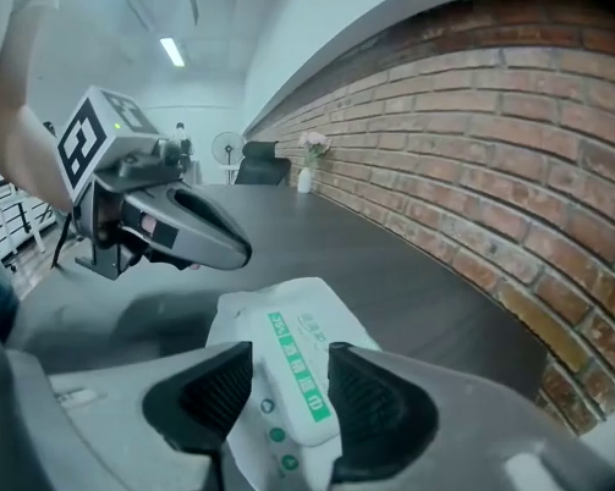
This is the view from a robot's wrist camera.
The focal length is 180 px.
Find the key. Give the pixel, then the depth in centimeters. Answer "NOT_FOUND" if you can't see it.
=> NOT_FOUND
Can the camera see the table right now? True or false?
=> true
What's the length of the vector from the wet wipes pack at pixel <294, 354> to the point at <281, 81>, in centimeters? Digits only. Answer "NOT_FOUND" if you can't see it.
=> 156.5
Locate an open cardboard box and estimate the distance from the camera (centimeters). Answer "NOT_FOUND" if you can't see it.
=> NOT_FOUND
